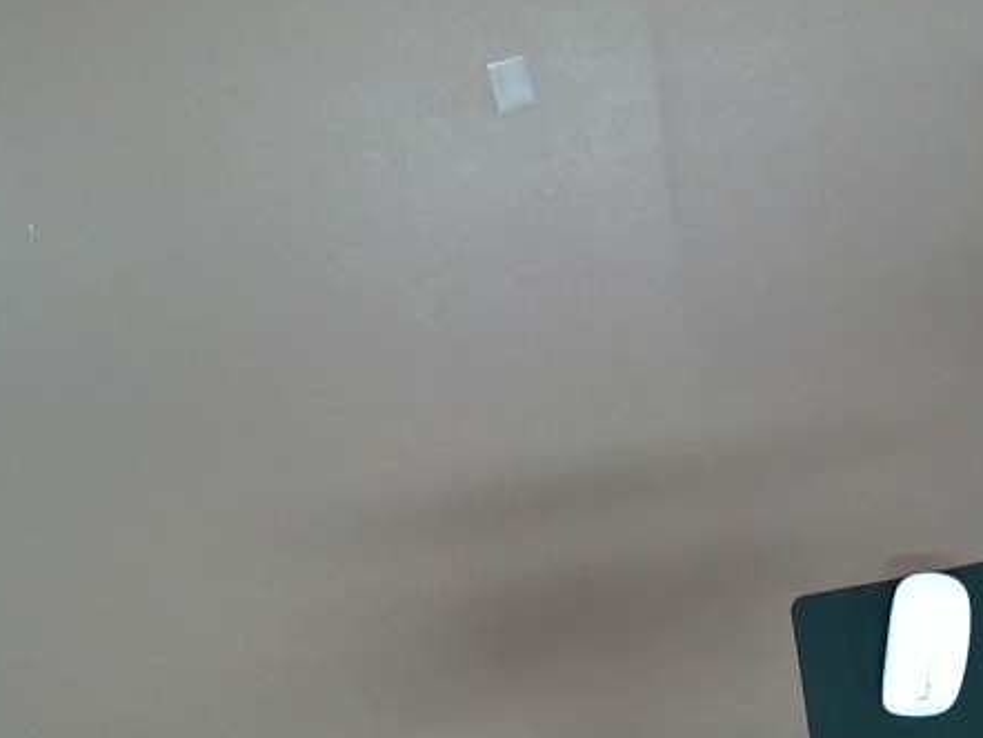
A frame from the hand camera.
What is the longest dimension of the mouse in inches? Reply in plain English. I'd put the mouse at 4 inches.
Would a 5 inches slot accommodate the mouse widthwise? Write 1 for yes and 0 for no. 1
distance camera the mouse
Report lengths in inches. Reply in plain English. Looks like 25 inches.
